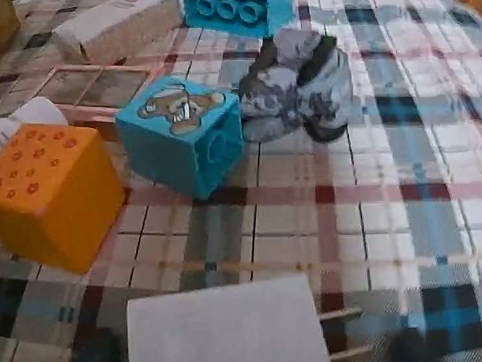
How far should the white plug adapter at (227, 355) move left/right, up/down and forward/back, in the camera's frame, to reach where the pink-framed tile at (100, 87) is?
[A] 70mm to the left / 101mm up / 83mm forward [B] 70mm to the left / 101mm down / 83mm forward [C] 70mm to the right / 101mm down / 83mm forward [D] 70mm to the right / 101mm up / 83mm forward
A
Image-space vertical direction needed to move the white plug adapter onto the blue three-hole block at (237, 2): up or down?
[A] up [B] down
A
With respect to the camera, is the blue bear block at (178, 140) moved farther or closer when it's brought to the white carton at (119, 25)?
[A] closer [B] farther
B
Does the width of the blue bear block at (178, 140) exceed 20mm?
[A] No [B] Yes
B
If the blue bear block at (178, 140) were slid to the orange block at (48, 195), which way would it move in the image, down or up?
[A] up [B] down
B
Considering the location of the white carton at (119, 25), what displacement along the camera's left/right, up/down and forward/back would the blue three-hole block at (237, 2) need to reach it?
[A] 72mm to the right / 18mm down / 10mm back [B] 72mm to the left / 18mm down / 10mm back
B
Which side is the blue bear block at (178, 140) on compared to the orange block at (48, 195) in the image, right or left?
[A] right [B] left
A
